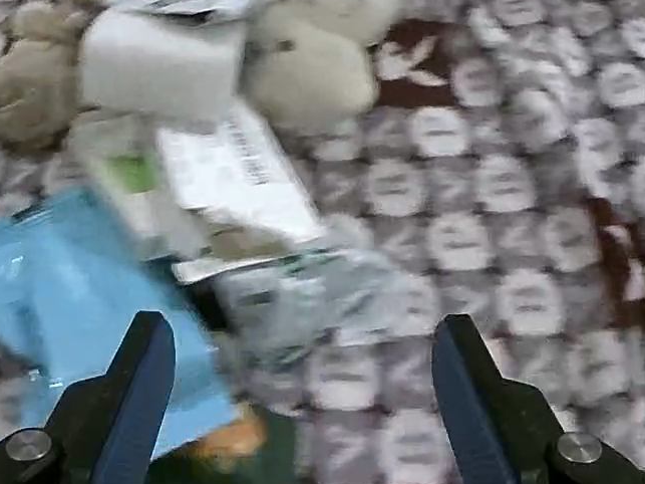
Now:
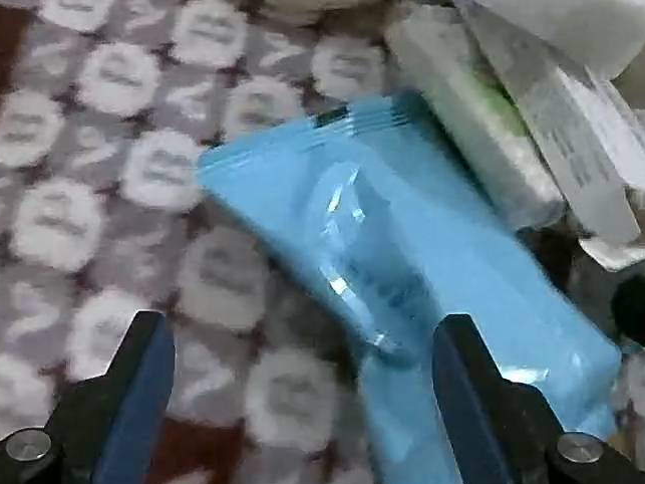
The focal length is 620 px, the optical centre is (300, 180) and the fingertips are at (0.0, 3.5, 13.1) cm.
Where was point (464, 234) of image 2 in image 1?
[87, 275]
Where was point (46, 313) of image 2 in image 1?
out of view
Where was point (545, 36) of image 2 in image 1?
[138, 109]
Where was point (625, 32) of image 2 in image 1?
[197, 83]
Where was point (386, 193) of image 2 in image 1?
[35, 259]
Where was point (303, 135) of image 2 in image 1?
out of view
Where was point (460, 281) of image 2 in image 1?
[61, 311]
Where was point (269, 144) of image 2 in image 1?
out of view
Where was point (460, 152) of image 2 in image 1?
[112, 214]
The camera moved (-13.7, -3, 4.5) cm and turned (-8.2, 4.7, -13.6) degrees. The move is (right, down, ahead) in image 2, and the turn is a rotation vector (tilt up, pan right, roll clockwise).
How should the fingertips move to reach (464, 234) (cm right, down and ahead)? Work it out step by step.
Match in image 1: (87, 275)
Lens distortion: small
Without the rotation = (87, 275) rotated by (8.2, -4.7, 13.6) degrees = (24, 128)
Parallax in x = 24 − 464 = -440 px
Pixels from centre = 24 − 300 = -276 px
Depth = (focal length × move right − pixels from centre × move ahead) / parallax = (620 × (-13.7) − (-276) × 4.5) / (-440) = (-8494 − (-1242)) / (-440) = -7252 / (-440) = 16.5 cm
Right of the camera = (x − centre x) × depth / focal length = (464 − 300) × 16.5 / 620 = 4.4 cm
Down from the camera = (y − centre y) × depth / focal length = (234 − 180) × 16.5 / 620 = 1.4 cm
From the fingertips = (right, down, depth) − fingertips = (4.4, 1.4, 16.5) − (0.0, 3.5, 13.1) = (4.4, -2.1, 3.4) cm
Would the fingertips close on that exact spot? no
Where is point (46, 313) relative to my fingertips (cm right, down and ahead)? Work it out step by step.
Match in image 1: out of view, so can't triangulate
Estimated depth ≈ 15.4 cm
Right of the camera ≈ -6.8 cm
Down from the camera ≈ 3.6 cm
From the fingertips = (right, down, depth) − fingertips = (-6.8, 3.6, 15.4) − (0.0, 3.5, 13.1) = (-6.8, 0.1, 2.3) cm
Would the fingertips close on that exact spot? no
